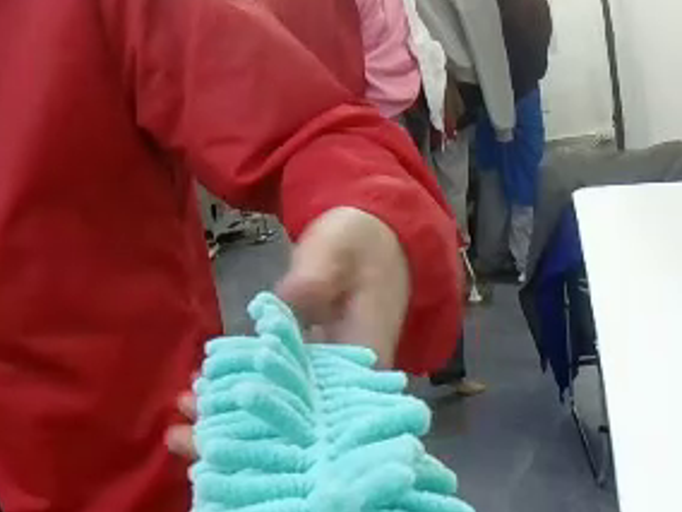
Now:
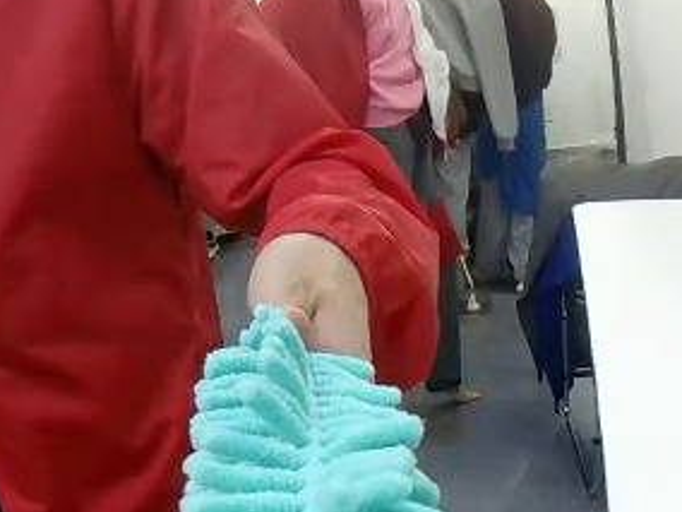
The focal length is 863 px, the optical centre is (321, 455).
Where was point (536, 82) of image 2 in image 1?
[532, 73]
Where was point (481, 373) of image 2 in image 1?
[484, 364]
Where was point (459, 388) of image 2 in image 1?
[463, 379]
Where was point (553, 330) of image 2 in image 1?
[556, 318]
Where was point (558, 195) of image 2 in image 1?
[558, 184]
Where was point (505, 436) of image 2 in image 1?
[510, 426]
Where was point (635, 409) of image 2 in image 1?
[640, 389]
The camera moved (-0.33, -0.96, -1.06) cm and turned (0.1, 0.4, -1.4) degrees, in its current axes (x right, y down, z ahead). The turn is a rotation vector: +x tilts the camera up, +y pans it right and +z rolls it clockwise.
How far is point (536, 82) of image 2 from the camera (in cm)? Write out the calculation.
Match in image 1: (532, 73)
Lens distortion: too large to triangulate
Estimated depth ≈ 296.4 cm
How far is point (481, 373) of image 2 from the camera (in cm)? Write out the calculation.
Match in image 1: (484, 364)
Lens distortion: small
With the camera's turn undone = (484, 364) rotated by (-0.1, -0.4, 1.4) degrees = (480, 370)
Shift in y = 370 - 373 = -3 px, too small to triangulate
Estimated depth ≈ 288.7 cm
